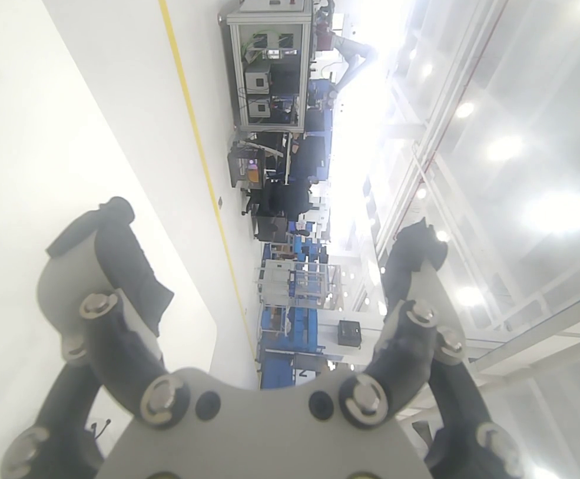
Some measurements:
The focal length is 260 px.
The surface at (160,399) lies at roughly 63 millimeters from the camera.
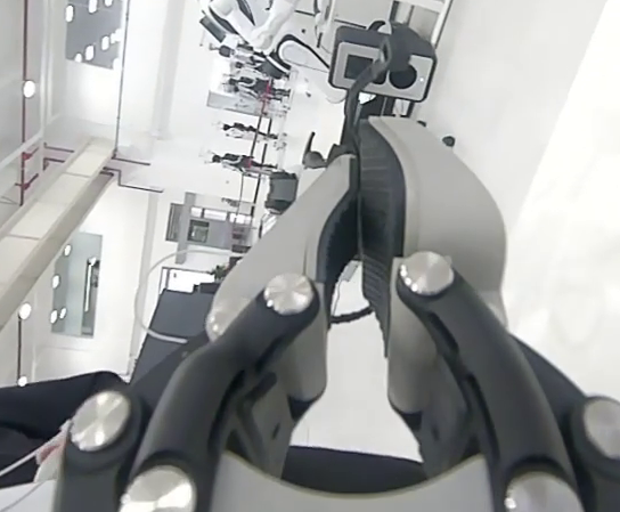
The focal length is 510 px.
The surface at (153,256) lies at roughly 7612 millimeters from the camera.
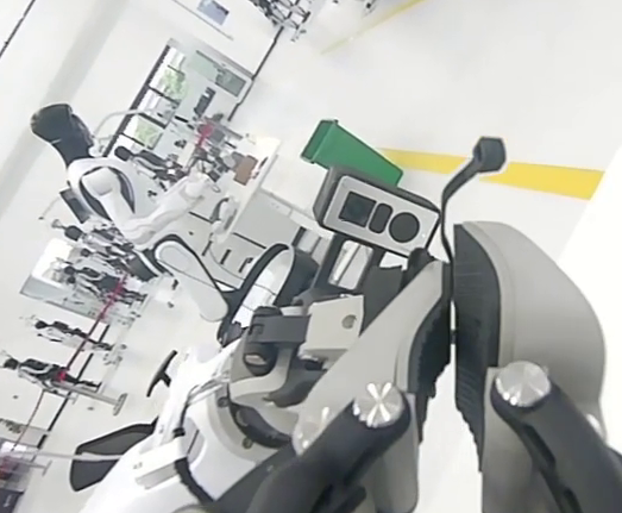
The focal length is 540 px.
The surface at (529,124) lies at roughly 1930 millimeters from the camera.
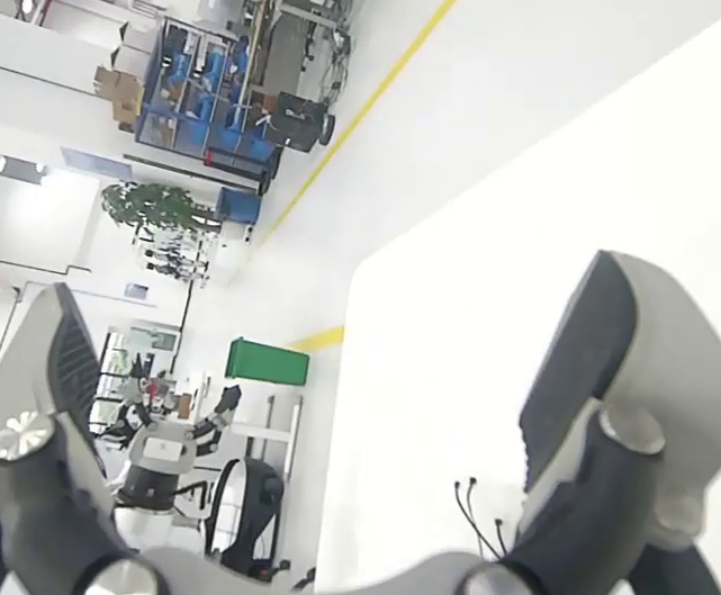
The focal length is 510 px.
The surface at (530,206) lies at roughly 465 millimeters from the camera.
